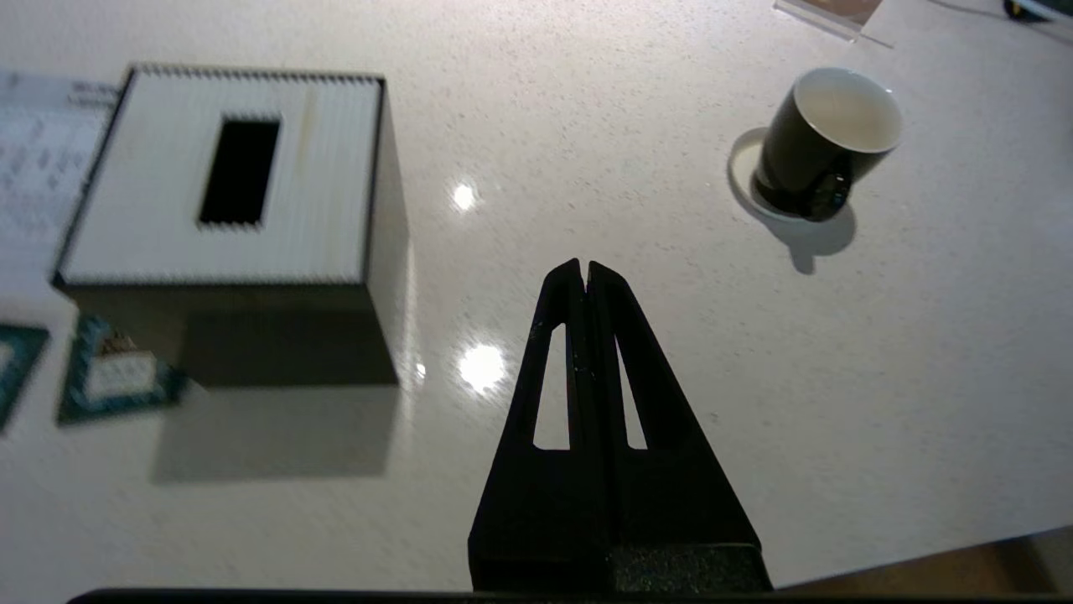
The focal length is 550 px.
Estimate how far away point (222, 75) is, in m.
0.297
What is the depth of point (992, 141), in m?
0.554
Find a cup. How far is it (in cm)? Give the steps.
Location: (836, 124)
Endpoints: (776, 115), (868, 171)
Span in the image = √((868 - 776)² + (171 - 115)²) = 108 px
True span ≈ 8.2 cm
Depth = focal length · true span / span in the image = 550 · 8.2 / 108 = 41.8 cm
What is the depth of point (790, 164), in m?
0.439
